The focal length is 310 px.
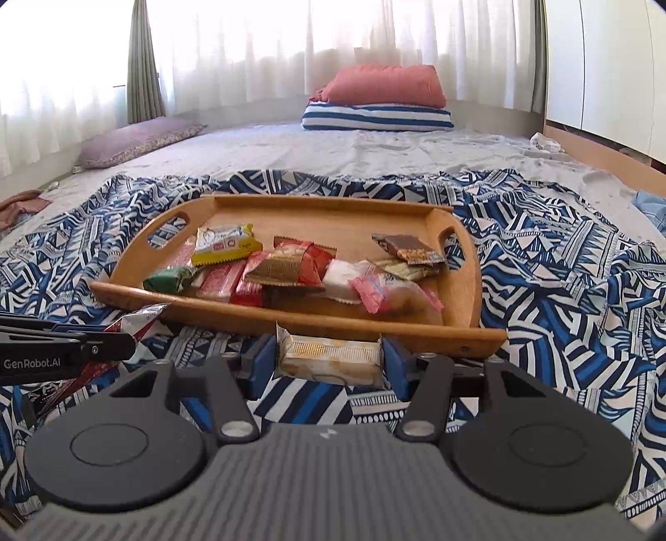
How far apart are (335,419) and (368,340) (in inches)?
2.39

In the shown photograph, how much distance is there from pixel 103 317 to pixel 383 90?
127.8cm

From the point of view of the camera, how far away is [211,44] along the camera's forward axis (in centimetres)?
131.2

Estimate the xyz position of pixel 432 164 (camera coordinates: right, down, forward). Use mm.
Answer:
(242, -236, 671)

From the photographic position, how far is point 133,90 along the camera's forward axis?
1277mm

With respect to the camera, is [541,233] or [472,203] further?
[472,203]

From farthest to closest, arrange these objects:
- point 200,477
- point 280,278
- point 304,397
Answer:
point 280,278
point 304,397
point 200,477

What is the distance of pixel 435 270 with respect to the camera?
27.7 centimetres

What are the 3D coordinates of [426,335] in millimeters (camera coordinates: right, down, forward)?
(65, 47, 199)

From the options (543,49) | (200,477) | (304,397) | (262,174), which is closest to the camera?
(200,477)

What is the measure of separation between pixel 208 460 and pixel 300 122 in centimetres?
163.5

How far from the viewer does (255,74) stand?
1.42 m

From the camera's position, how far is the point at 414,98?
1.14 m

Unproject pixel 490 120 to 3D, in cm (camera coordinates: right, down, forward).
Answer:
(87.1, -78.5, 138.0)

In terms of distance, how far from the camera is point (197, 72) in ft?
4.61

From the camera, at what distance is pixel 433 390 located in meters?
0.07

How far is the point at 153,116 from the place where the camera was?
1.44m

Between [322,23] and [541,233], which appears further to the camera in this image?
[322,23]

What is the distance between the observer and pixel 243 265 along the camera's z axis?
0.29 m

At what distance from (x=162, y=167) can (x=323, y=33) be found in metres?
1.12

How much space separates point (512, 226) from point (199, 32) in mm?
1830

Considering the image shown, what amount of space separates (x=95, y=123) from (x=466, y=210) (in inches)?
66.94

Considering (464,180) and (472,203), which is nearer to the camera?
(472,203)
